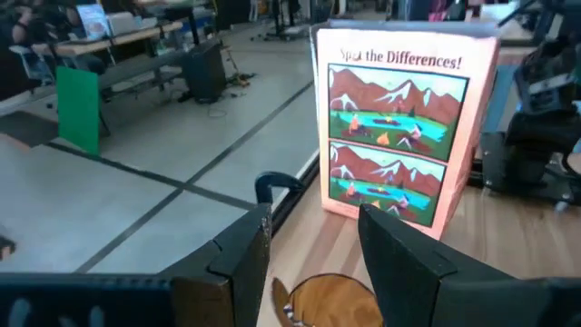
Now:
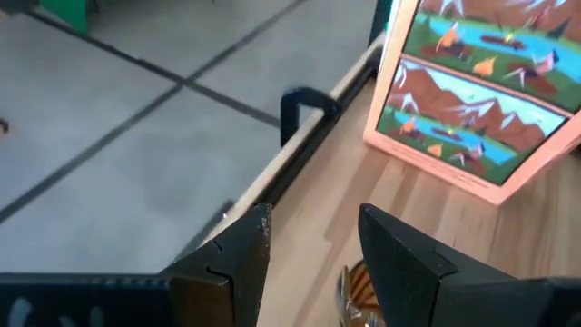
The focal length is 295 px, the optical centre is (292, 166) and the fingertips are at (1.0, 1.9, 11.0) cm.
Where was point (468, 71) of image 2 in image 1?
[375, 143]
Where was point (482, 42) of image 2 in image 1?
[375, 123]
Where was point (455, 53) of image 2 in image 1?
[362, 133]
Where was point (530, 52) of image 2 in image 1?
[404, 126]
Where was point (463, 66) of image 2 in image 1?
[370, 141]
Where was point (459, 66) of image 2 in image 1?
[368, 141]
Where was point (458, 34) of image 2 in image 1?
[359, 120]
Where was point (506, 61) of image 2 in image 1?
[393, 134]
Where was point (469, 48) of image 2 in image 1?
[369, 128]
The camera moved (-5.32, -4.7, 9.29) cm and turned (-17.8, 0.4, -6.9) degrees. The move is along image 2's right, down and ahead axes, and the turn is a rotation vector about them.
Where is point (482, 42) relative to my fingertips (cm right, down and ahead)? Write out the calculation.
Same point in image 1: (375, 123)
Lens distortion: small
Corrected for the turn = (375, 123) rotated by (17.8, -0.4, 6.9) degrees = (391, 34)
Parallax in x = 391 - 482 = -91 px
Pixels from centre = 391 - 292 = 99 px
Depth = (focal length * move right - pixels from centre * move ahead) / parallax = (295 * (-5.32) - 99 * 9.29) / (-91) = (-1569.4 - 919.71) / (-91) = -2489.11 / (-91) = 27.4 cm
Right of the camera ~ 17.9 cm
Down from the camera ~ -11.7 cm
From the fingertips = (right, down, depth) - fingertips = (17.9, -11.7, 27.4) - (1.0, 1.9, 11.0) = (16.9, -13.6, 16.4) cm
Would closing now pinch that exact spot? no
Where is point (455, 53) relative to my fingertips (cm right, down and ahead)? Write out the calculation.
Same point in image 1: (362, 133)
Lens distortion: small
Corrected for the turn = (362, 133) rotated by (17.8, -0.4, 6.9) degrees = (375, 44)
Parallax in x = 375 - 455 = -80 px
Pixels from centre = 375 - 292 = 83 px
Depth = (focal length * move right - pixels from centre * move ahead) / parallax = (295 * (-5.32) - 83 * 9.29) / (-80) = (-1569.4 - 771.07) / (-80) = -2340.47 / (-80) = 29.3 cm
Right of the camera ~ 16.4 cm
Down from the camera ~ -11.3 cm
From the fingertips = (right, down, depth) - fingertips = (16.4, -11.3, 29.3) - (1.0, 1.9, 11.0) = (15.4, -13.2, 18.3) cm
Would closing now pinch that exact spot? no
